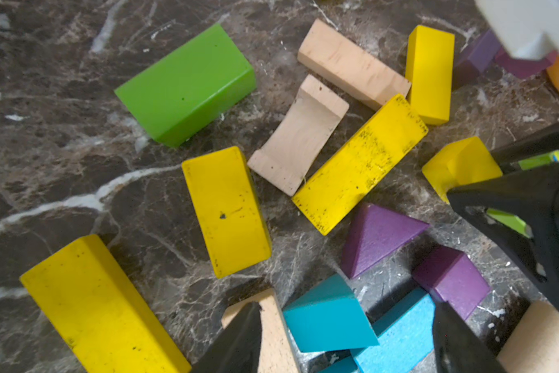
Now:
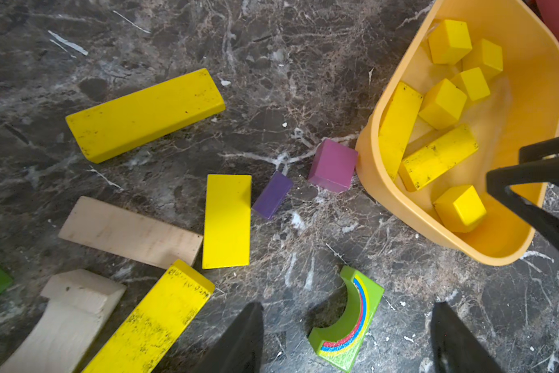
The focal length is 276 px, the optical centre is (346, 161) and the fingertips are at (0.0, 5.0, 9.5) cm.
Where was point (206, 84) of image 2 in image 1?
out of view
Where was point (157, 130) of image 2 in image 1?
out of view
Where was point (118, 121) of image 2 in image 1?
out of view
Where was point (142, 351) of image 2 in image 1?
[368, 167]
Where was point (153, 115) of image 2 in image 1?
out of view
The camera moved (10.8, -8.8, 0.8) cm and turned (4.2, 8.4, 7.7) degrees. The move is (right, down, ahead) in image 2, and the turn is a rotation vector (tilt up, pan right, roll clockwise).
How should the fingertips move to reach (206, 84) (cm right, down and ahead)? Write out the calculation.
Match in image 1: out of view, so can't triangulate
Depth ~ 20.7 cm
Right of the camera ~ -10.5 cm
Down from the camera ~ -5.4 cm
Offset = (right, down, depth) - fingertips = (-10.5, -5.4, 20.7) - (0.0, 5.0, 9.5) = (-10.5, -10.4, 11.2) cm
Would the fingertips close on that exact spot? no
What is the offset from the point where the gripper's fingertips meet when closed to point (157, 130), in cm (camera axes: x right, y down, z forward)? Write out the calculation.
Match in image 1: out of view, so can't triangulate
Depth ~ 19.0 cm
Right of the camera = (x - centre x) * depth / focal length = (157 - 346) * 19.0 / 276 = -13.0 cm
Down from the camera = (y - centre y) * depth / focal length = (130 - 161) * 19.0 / 276 = -2.1 cm
Offset = (right, down, depth) - fingertips = (-13.0, -2.1, 19.0) - (0.0, 5.0, 9.5) = (-13.0, -7.1, 9.5) cm
Would the fingertips close on that exact spot? no
